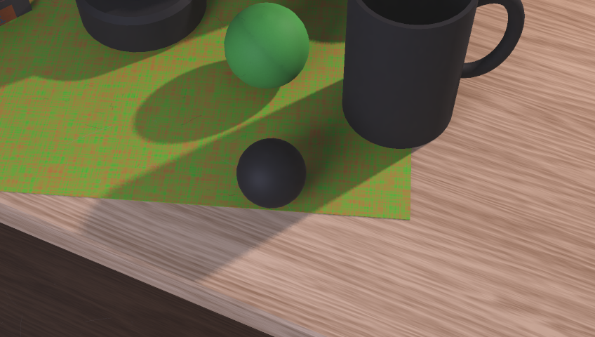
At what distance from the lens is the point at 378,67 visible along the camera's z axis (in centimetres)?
50.4

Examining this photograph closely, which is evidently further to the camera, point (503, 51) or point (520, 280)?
point (503, 51)

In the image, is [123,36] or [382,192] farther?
[123,36]

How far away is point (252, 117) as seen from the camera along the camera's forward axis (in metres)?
0.58

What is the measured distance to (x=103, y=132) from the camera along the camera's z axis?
22.57 inches

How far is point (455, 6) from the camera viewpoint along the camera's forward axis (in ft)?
1.74

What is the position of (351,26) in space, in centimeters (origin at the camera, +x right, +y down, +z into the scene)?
(3.2, -8.3, 50.3)

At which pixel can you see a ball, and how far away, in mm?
(271,173), 507 mm

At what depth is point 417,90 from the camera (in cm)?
51.4

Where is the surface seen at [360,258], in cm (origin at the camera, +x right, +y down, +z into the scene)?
(3.8, 5.4, 52.0)

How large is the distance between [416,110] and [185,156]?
15.1 centimetres

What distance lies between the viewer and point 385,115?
1.763 ft

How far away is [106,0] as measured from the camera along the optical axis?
1.943ft

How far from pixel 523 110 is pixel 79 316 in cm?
108.6

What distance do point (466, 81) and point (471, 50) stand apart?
1.14 inches

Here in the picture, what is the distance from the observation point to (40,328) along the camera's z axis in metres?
1.47

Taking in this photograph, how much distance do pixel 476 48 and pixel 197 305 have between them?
98.5 centimetres

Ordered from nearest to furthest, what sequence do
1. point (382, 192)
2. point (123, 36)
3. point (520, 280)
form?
point (520, 280), point (382, 192), point (123, 36)
